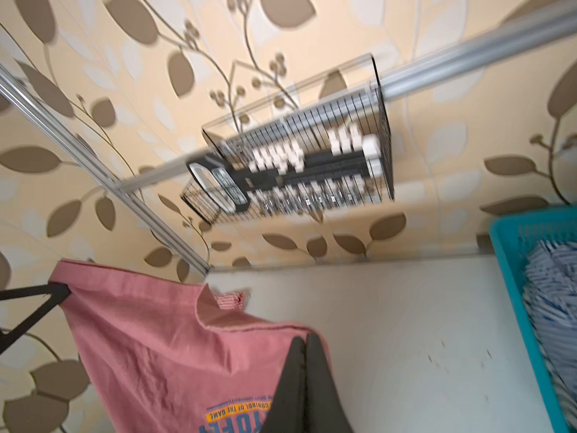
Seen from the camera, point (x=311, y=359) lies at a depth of 7.9 cm.
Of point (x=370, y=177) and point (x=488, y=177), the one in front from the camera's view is point (x=370, y=177).
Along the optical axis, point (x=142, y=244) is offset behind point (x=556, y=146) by 51.4 cm.
